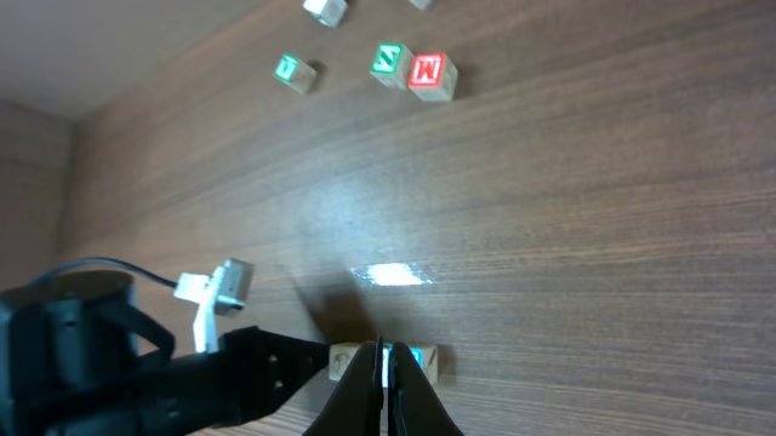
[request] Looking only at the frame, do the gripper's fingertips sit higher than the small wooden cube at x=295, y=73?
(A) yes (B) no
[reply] B
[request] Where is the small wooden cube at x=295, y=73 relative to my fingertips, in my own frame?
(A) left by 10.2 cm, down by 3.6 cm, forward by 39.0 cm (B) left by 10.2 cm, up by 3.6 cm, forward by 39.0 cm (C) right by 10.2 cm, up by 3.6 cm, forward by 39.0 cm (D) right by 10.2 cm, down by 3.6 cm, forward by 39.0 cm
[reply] B
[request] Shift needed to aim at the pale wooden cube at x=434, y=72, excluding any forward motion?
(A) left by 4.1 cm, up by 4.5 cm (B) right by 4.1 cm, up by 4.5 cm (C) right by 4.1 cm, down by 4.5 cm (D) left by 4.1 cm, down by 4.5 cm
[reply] B
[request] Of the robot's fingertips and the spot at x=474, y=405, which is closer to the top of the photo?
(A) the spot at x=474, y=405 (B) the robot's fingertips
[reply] B
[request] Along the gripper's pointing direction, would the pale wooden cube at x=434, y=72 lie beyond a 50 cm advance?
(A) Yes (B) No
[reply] B
